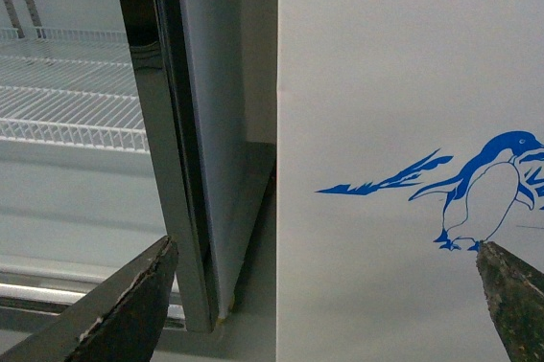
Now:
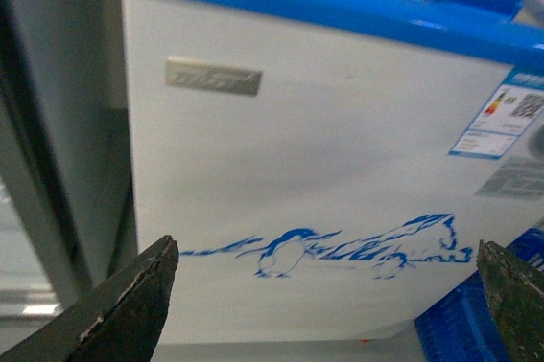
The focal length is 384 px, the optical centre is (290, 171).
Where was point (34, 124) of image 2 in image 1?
[202, 224]
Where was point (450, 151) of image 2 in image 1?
out of view
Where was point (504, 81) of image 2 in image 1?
out of view
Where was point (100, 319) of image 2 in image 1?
on the gripper
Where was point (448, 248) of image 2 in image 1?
out of view
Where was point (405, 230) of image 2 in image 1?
out of view
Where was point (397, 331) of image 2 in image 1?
out of view
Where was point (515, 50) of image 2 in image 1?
out of view
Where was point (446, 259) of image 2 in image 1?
out of view
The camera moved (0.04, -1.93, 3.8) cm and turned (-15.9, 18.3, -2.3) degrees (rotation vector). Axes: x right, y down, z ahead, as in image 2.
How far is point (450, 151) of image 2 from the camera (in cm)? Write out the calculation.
Same point in image 1: out of view, so can't triangulate
Estimated depth ≈ 38.2 cm
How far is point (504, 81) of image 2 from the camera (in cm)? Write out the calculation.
Same point in image 1: out of view, so can't triangulate
Estimated depth ≈ 32.5 cm
